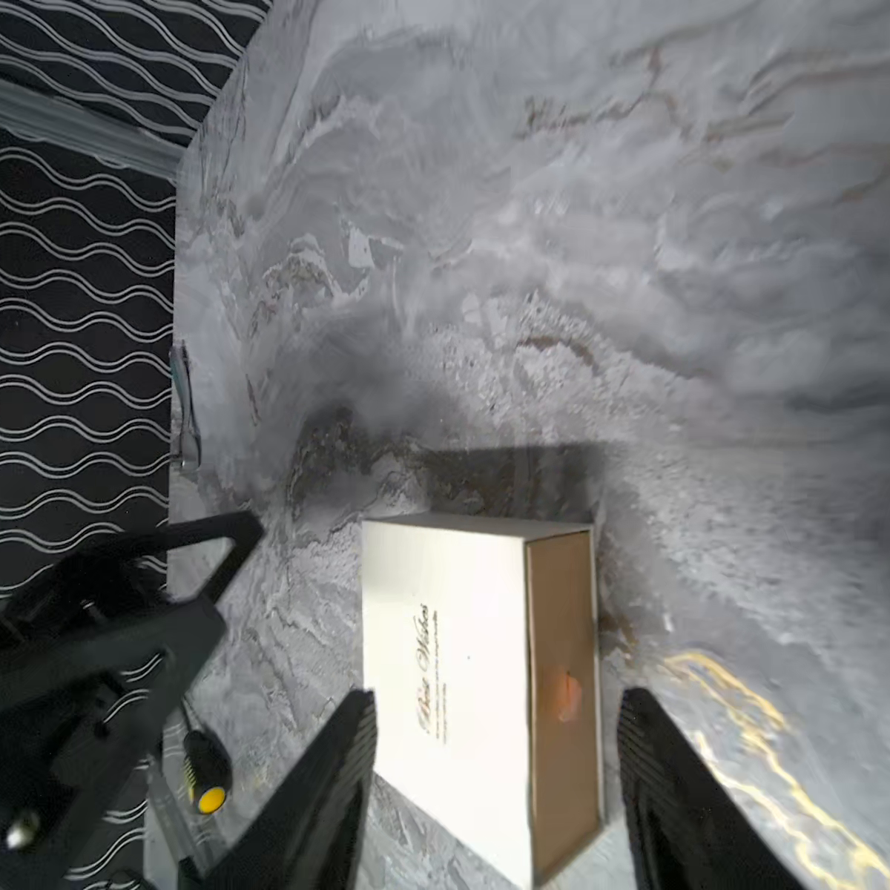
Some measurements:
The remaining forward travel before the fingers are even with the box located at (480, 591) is 0.052 m.
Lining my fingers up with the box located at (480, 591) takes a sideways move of 0.007 m to the left.
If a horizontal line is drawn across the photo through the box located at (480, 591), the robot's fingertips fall below it.
